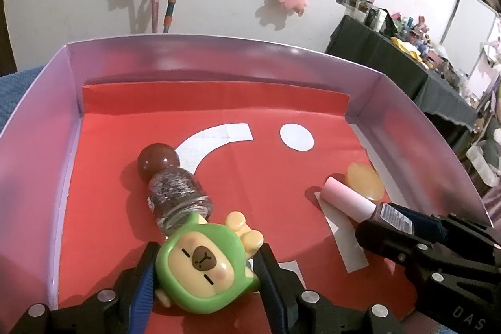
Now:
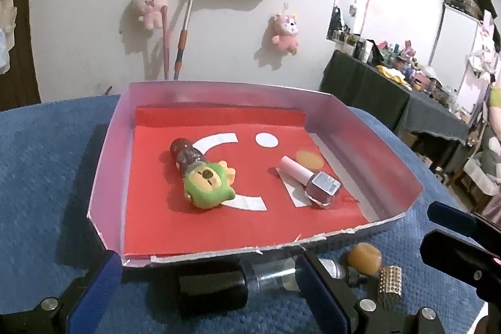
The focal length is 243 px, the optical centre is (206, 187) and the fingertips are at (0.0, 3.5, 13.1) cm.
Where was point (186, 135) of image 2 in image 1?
[169, 131]
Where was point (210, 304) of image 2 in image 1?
out of view
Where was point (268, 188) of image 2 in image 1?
[306, 232]
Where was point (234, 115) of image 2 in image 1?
[247, 93]
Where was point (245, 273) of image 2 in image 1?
out of view
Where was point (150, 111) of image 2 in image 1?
[109, 87]
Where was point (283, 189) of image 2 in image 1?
[328, 233]
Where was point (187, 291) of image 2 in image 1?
out of view
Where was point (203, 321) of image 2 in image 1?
out of view
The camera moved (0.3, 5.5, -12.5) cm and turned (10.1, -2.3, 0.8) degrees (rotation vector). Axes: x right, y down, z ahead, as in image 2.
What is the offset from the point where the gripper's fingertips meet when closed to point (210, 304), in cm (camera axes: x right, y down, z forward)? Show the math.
Same point in image 1: out of view, so can't triangulate
Estimated depth ≈ 14.0 cm
Right of the camera ≈ 0.2 cm
Down from the camera ≈ 7.3 cm
Offset = (right, down, depth) - fingertips = (0.2, 7.3, 14.0) - (0.0, 3.5, 13.1) = (0.2, 3.8, 0.9) cm
Between the fingers? no
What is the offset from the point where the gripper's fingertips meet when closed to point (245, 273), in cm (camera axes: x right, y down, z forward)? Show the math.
Same point in image 1: out of view, so can't triangulate
Estimated depth ≈ 15.1 cm
Right of the camera ≈ 2.5 cm
Down from the camera ≈ 5.6 cm
Offset = (right, down, depth) - fingertips = (2.5, 5.6, 15.1) - (0.0, 3.5, 13.1) = (2.5, 2.1, 2.0) cm
Between the fingers? no
